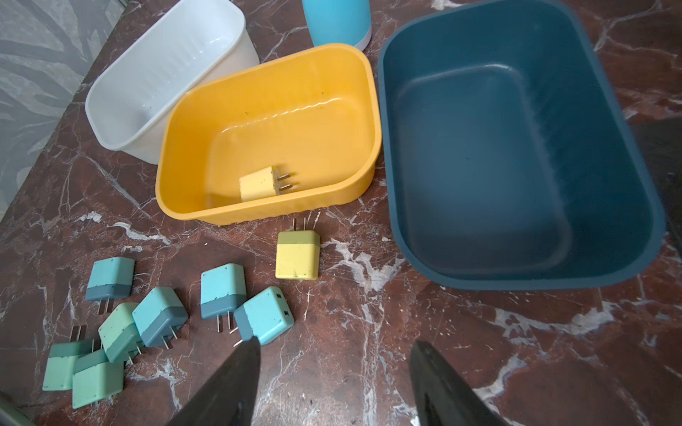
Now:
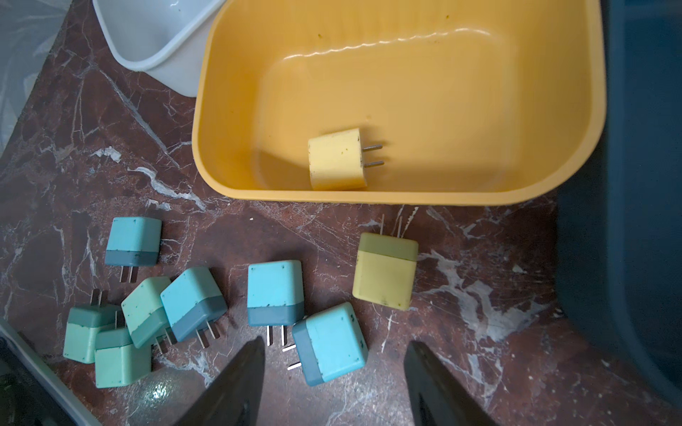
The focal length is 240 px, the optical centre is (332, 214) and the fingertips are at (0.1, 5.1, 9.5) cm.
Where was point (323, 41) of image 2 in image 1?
[249, 116]
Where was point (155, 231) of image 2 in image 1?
[128, 268]
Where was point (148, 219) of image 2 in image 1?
[123, 258]
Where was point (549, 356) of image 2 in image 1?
[410, 292]
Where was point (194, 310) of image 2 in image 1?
[159, 317]
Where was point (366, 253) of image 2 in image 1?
[281, 245]
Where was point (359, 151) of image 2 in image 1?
[272, 179]
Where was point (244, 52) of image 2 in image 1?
[194, 129]
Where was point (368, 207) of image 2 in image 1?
[287, 218]
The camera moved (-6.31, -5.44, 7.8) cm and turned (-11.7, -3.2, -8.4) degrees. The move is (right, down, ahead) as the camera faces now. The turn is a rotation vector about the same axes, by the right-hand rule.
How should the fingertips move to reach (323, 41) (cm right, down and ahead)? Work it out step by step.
Same point in image 1: (249, 116)
Lens distortion: small
Without the rotation = (249, 116) rotated by (11.7, 3.2, 8.4) degrees = (275, 43)
Disparity in x = 275 - 323 = -48 px
Pixels from centre = 275 - 332 = -57 px
Depth = (focal length · move right - pixels from centre · move ahead) / disparity = (240 · (-6.31) - (-57) · 7.8) / (-48) = (-1514.4 - (-444.6)) / (-48) = -1069.8 / (-48) = 22.3 cm
Right of the camera ≈ -0.9 cm
Down from the camera ≈ -15.0 cm
From the fingertips = (right, down, depth) - fingertips = (-0.9, -15.0, 22.3) - (0.1, 5.1, 9.5) = (-1.0, -20.1, 12.8) cm
Would the fingertips close on that exact spot? no
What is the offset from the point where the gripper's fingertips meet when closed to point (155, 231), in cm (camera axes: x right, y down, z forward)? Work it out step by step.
Same point in image 1: (128, 268)
Lens distortion: small, but non-square pixels can throw off triangulation
Depth by eye ≈ 24.7 cm
Right of the camera ≈ -18.4 cm
Down from the camera ≈ 1.6 cm
From the fingertips = (right, down, depth) - fingertips = (-18.4, 1.6, 24.7) - (0.1, 5.1, 9.5) = (-18.5, -3.5, 15.2) cm
Would the fingertips close on that exact spot? no
